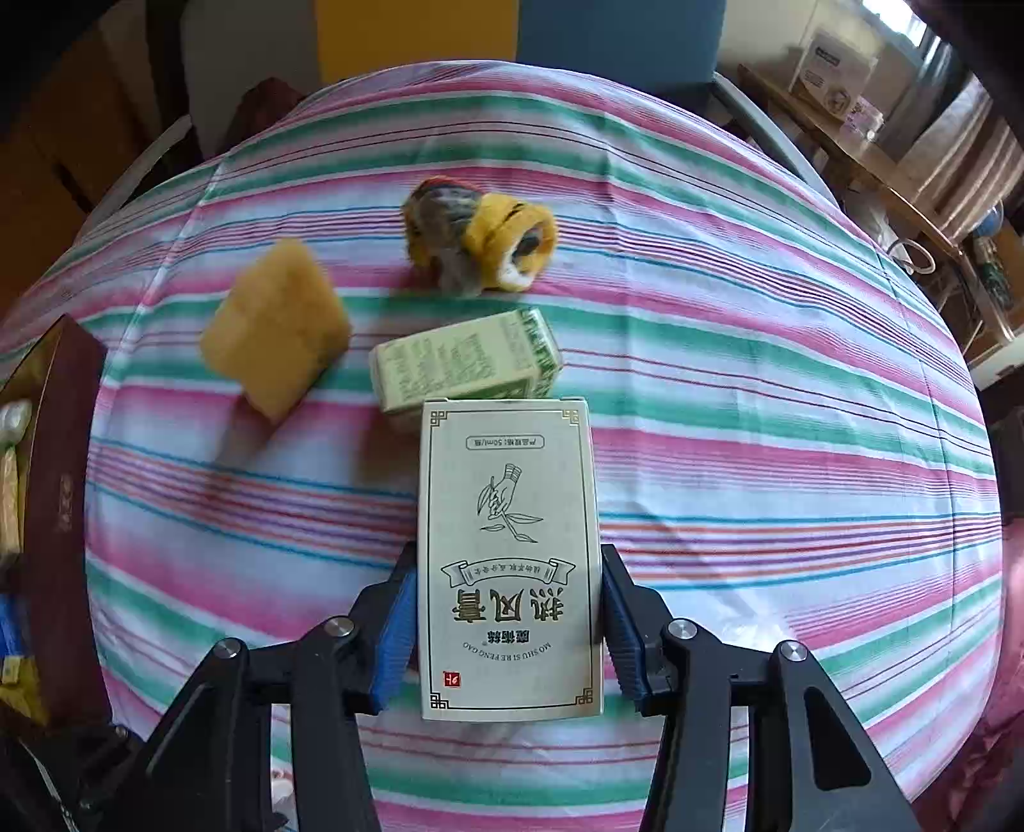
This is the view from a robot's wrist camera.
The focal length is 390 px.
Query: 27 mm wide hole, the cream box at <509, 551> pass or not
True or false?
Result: false
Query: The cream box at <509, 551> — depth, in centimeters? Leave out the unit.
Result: 10.7
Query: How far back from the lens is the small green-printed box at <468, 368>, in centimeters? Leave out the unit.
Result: 14.6
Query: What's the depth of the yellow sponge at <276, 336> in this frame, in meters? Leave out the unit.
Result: 0.127
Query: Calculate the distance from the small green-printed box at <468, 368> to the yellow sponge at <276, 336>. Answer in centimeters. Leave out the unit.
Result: 7.7
